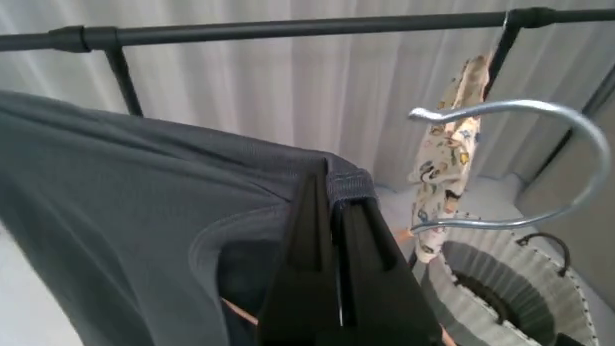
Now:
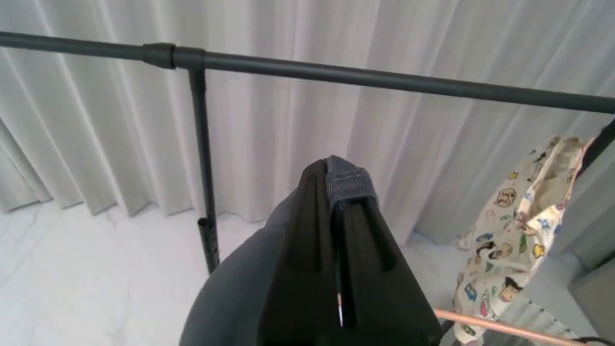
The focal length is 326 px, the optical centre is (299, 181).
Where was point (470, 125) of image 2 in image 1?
[400, 71]
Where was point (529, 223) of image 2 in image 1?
[453, 136]
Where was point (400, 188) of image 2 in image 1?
[350, 145]
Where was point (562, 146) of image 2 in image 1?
[471, 66]
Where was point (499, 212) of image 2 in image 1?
[435, 140]
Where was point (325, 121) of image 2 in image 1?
[265, 94]
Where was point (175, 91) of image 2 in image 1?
[105, 91]
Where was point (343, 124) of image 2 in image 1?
[283, 93]
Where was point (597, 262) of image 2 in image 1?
[533, 176]
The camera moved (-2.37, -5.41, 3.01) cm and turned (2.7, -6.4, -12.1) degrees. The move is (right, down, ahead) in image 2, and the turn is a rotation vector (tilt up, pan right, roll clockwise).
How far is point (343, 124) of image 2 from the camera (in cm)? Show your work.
Match in image 1: (283, 93)
Lens distortion: small
With the camera's turn undone = (283, 93) rotated by (-2.7, 6.4, 12.1) degrees = (336, 111)
Parallax in y = 111 - 124 = -13 px
Pixels from centre = 111 - 181 = -70 px
Depth = (focal length * move down - pixels from centre * move ahead) / parallax = (326 * (-5.41) - (-70) * 3.01) / (-13) = (-1763.66 - (-210.7)) / (-13) = -1552.96 / (-13) = 119.5 cm
